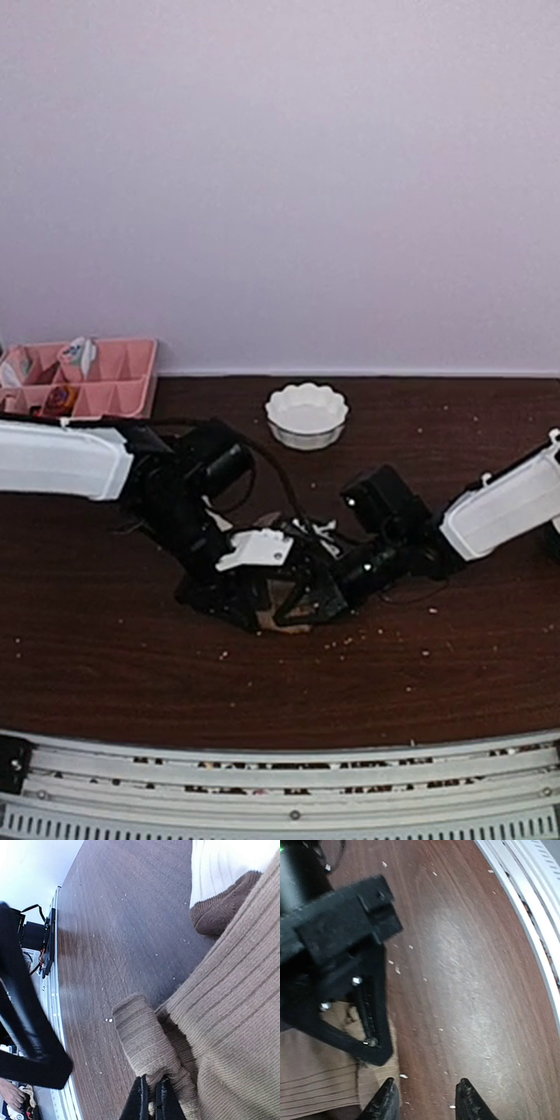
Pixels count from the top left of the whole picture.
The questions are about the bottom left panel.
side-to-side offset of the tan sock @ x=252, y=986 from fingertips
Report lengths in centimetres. right: 3.6 centimetres
